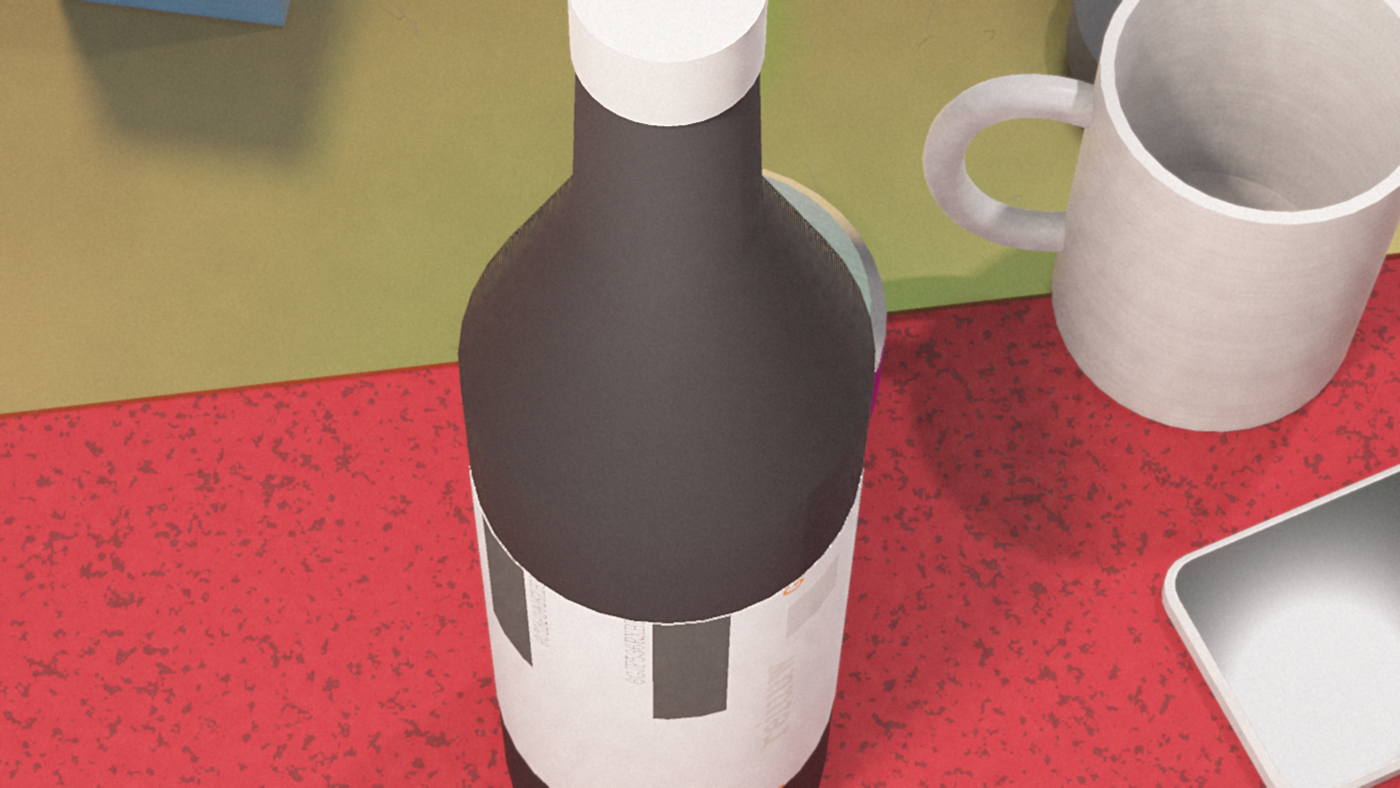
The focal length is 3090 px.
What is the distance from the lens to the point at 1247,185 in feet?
2.595

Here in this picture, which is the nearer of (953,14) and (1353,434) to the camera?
(1353,434)

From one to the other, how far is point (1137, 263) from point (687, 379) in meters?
0.218

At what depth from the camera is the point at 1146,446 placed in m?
0.763

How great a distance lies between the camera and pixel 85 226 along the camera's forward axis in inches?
30.96

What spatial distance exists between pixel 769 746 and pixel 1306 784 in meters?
0.142

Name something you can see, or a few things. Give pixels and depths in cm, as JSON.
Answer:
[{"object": "bottle", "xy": [666, 429], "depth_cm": 52.8}]

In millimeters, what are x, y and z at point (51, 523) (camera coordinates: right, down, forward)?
(-157, 31, 750)

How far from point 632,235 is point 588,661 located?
12.8 centimetres

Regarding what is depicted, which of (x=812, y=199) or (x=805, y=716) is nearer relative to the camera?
(x=805, y=716)

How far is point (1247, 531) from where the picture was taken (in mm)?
744

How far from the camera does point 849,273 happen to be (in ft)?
1.858

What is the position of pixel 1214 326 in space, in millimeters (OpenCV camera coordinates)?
(119, -16, 717)

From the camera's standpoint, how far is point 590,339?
20.49 inches

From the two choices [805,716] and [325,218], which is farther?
[325,218]

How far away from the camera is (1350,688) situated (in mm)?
724

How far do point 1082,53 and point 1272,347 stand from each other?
0.365 feet

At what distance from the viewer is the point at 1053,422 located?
766 millimetres
